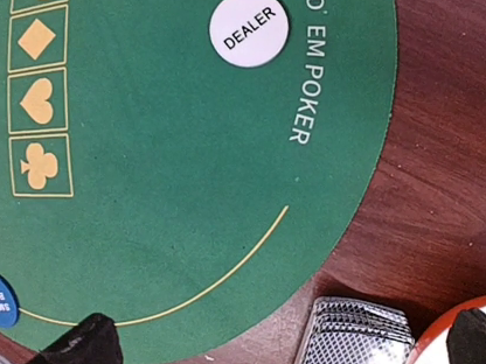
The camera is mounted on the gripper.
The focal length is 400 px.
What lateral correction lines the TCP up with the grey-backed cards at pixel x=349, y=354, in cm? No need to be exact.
4 right
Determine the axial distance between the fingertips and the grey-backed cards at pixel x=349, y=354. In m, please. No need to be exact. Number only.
0.08
